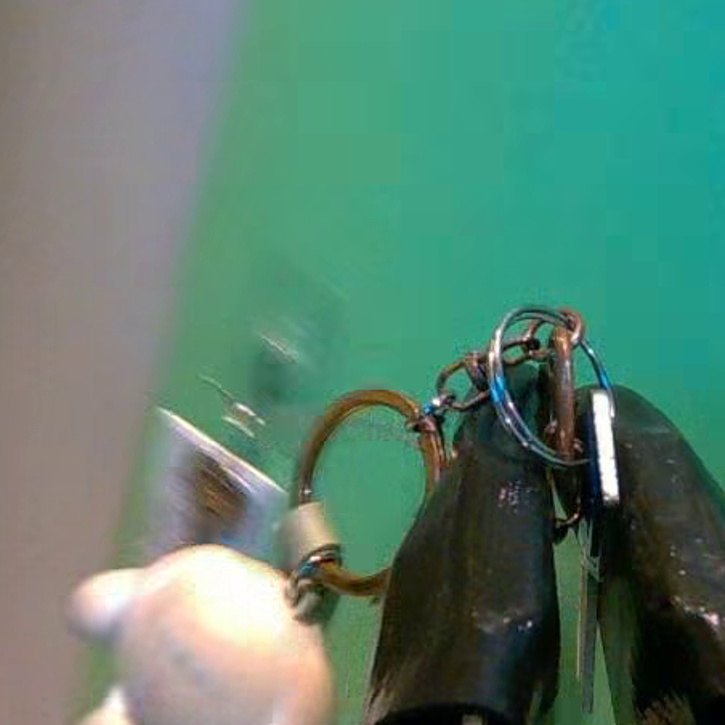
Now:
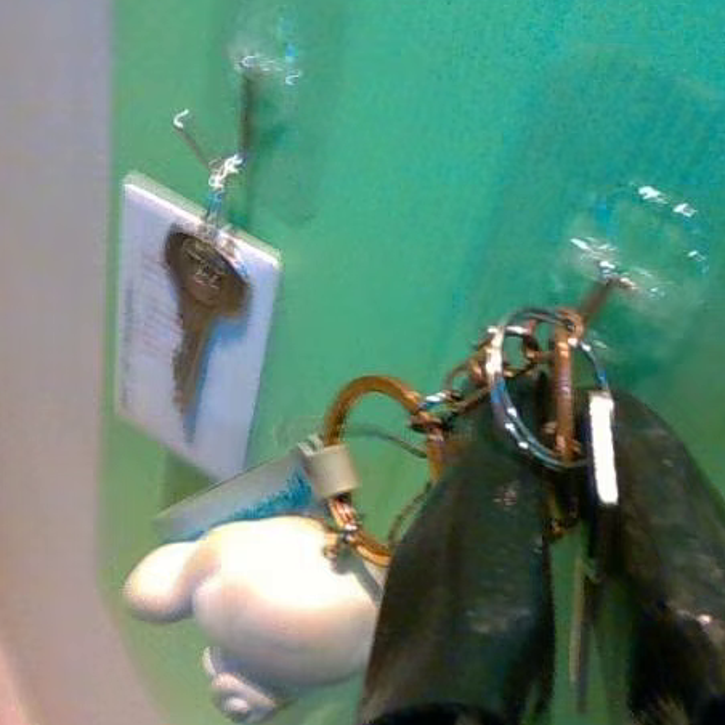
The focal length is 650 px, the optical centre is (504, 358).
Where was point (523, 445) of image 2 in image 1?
on the gripper
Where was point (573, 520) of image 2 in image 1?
on the gripper
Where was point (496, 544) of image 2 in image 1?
on the gripper
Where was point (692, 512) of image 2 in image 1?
on the gripper
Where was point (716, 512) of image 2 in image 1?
on the gripper
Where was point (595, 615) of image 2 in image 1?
on the gripper
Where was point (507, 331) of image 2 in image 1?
on the gripper
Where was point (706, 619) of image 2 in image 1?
on the gripper
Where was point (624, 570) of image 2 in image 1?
on the gripper
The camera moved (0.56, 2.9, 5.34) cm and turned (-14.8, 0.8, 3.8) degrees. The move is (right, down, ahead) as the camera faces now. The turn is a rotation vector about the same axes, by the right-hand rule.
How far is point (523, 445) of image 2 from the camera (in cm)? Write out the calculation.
Same point in image 1: it moves with the camera, so can't triangulate
Depth ≈ 8.2 cm
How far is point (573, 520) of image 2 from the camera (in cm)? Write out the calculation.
Same point in image 1: it moves with the camera, so can't triangulate
Depth ≈ 8.8 cm
